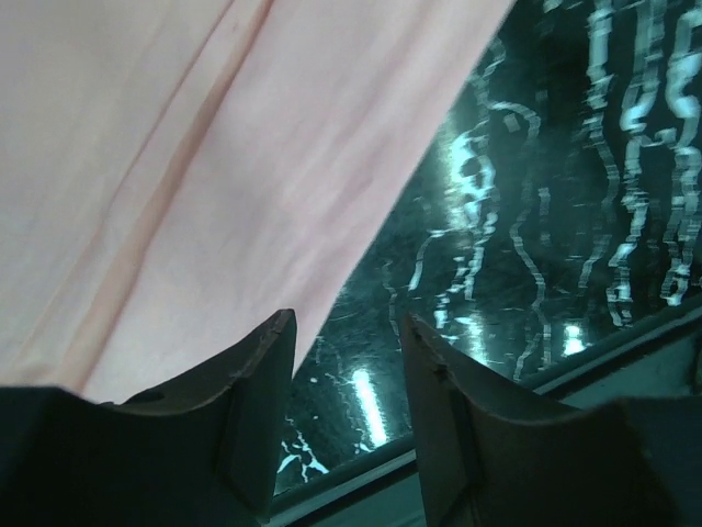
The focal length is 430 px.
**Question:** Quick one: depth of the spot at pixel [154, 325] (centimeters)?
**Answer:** 22.1

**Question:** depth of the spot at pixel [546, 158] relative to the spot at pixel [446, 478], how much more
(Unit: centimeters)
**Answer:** 18.9

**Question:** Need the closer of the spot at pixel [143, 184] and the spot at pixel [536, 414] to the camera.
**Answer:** spot at pixel [536, 414]

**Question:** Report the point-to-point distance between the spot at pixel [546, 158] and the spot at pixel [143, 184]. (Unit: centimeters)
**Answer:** 23.5

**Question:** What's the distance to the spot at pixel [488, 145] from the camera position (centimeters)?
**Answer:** 25.3

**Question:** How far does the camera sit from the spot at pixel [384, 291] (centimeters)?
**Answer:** 26.5

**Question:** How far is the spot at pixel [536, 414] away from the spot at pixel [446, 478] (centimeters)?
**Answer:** 2.7

